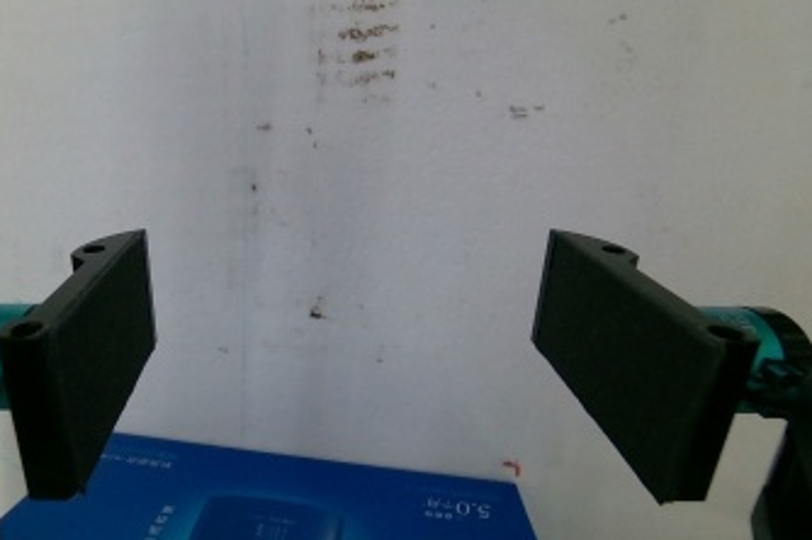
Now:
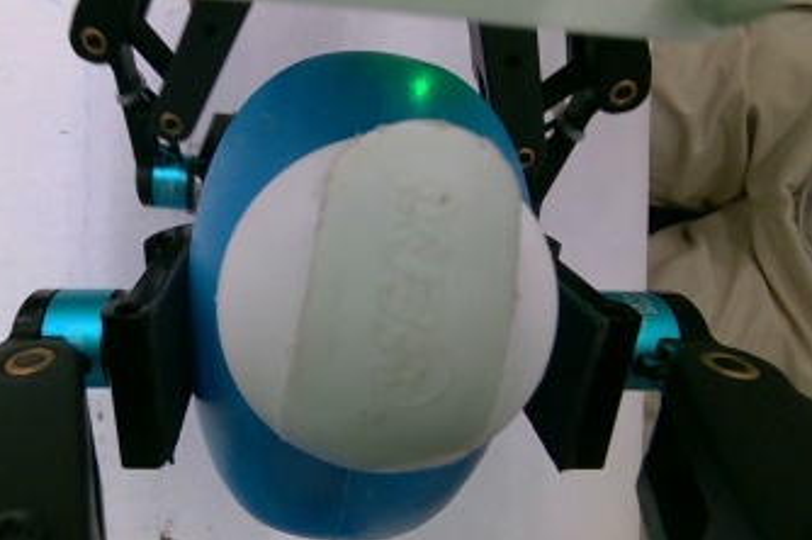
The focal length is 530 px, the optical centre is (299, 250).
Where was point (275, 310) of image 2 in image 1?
out of view
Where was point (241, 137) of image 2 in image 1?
moved
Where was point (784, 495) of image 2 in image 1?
on the gripper
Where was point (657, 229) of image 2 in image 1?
out of view
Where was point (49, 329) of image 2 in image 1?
on the gripper
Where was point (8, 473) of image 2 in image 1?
on the gripper
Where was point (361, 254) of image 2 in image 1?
out of view
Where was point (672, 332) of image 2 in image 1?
on the gripper
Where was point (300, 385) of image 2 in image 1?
out of view
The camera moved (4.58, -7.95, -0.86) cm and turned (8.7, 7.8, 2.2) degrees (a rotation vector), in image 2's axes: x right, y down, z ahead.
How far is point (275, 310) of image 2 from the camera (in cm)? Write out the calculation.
Same point in image 1: out of view, so can't triangulate
Estimated depth ~ 6.3 cm
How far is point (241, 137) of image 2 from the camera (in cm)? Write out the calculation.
Same point in image 1: it moved, so can't triangulate
Estimated depth ~ 8.2 cm
